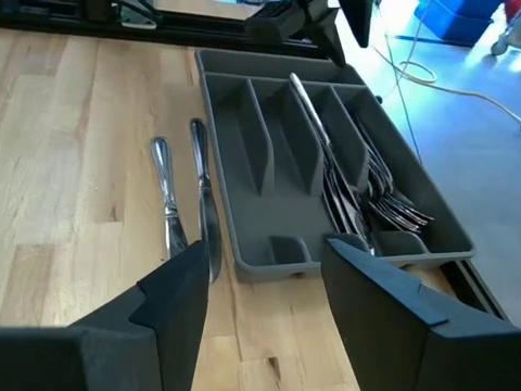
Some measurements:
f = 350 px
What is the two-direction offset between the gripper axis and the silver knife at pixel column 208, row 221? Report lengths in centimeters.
Shift 3.8 cm left and 8.9 cm down.

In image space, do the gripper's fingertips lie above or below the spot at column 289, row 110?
In the camera image, the gripper's fingertips are below the spot at column 289, row 110.

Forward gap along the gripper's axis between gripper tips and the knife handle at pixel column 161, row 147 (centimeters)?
Something like 29.7 cm.

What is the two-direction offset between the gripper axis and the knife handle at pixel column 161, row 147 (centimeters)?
Go 9.6 cm left and 3.2 cm down.

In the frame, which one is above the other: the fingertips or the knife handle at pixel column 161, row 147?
The knife handle at pixel column 161, row 147 appears above the fingertips in the frame.

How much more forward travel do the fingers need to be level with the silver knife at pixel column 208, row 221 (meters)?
Close to 0.221 m.

